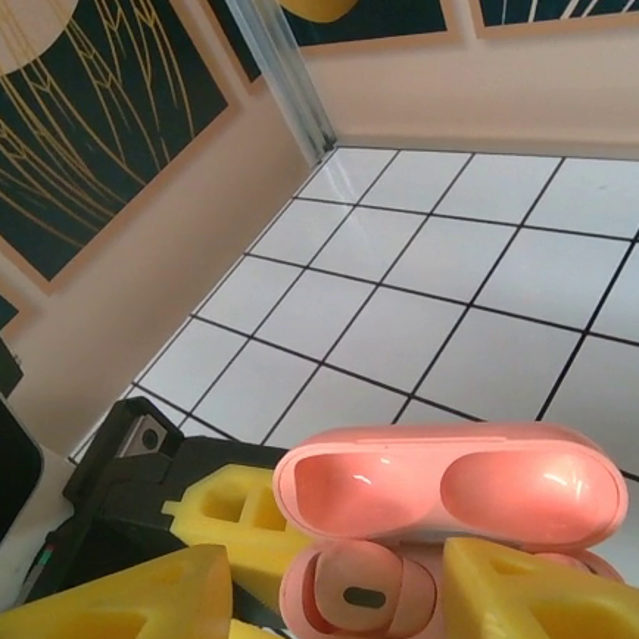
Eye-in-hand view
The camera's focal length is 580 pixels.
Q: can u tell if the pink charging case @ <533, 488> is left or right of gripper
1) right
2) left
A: 1)
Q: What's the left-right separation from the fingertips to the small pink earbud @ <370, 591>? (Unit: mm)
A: Right: 7 millimetres.
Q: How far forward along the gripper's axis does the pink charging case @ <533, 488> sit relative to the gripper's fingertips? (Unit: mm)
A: 9 millimetres.
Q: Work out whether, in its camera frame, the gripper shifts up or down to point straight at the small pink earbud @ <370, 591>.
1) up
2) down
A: 2)
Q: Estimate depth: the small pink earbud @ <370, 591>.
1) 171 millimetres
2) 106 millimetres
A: 2)
